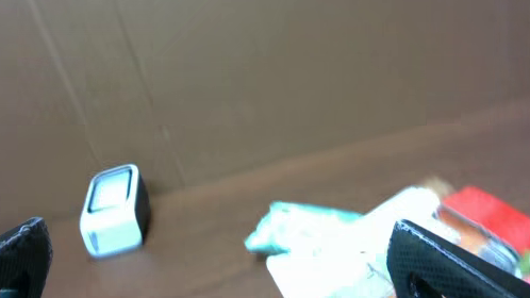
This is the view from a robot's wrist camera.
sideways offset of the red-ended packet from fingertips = 25 cm right.
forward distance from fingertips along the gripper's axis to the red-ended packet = 14 cm.
